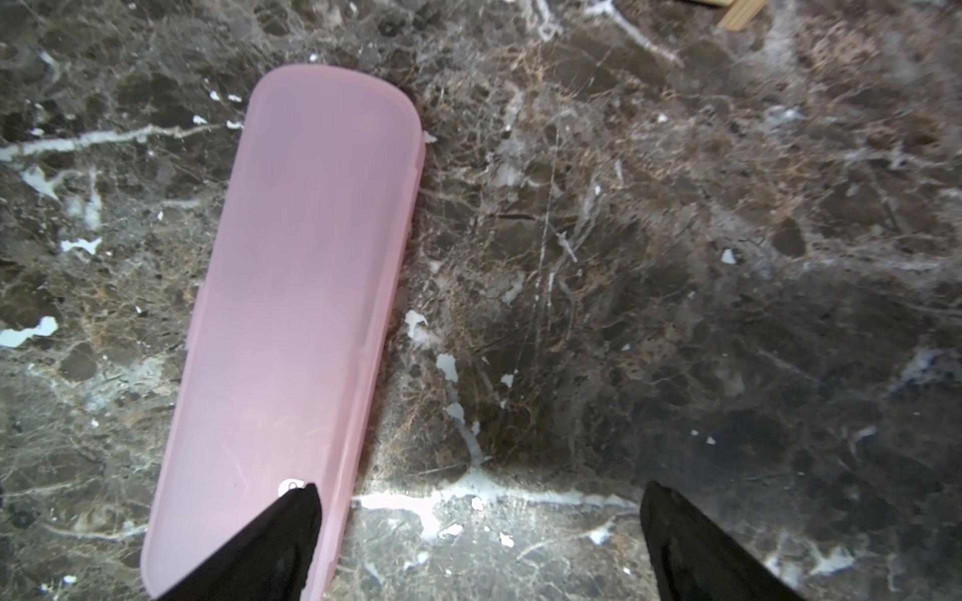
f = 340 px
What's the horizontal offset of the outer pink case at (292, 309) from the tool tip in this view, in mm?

Left: 86 mm

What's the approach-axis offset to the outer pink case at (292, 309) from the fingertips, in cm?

Approximately 7.5 cm

